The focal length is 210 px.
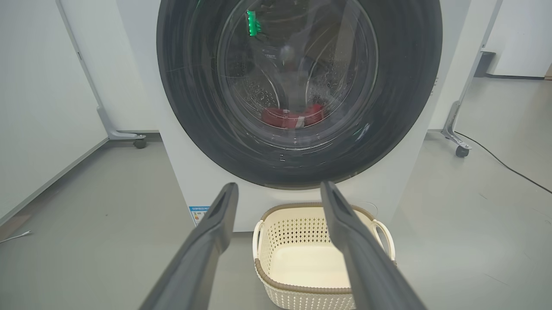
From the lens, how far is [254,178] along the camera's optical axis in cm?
45.2

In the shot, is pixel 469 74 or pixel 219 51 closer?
pixel 219 51

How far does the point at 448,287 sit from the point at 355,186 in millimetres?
314

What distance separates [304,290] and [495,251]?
59.1 centimetres

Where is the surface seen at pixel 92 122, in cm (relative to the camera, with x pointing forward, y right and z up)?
(91.6, -79.8, 11.8)

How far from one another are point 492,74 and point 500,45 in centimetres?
31.7

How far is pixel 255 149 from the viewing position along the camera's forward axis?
1.429ft

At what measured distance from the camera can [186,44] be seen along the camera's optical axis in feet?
1.100

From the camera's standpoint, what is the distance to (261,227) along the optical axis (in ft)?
1.556

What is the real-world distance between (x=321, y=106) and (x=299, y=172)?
163mm

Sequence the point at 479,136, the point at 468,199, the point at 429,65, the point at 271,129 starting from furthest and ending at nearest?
the point at 479,136 → the point at 468,199 → the point at 271,129 → the point at 429,65

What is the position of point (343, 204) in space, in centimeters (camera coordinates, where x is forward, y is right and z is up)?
(8.3, 2.7, -2.1)

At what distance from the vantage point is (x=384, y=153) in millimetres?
408

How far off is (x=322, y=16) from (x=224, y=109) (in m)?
0.243

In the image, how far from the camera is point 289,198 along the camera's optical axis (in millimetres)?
524

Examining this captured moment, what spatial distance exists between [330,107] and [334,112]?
0.061ft

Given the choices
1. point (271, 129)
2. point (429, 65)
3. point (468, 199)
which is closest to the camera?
point (429, 65)

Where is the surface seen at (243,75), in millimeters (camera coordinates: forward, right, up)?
(433, -62, 151)

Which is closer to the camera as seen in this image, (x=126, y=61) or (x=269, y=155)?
(x=269, y=155)

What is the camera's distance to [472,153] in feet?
3.164

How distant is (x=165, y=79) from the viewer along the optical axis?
34.9cm

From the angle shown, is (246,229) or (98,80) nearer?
(246,229)

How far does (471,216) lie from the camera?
2.149 ft
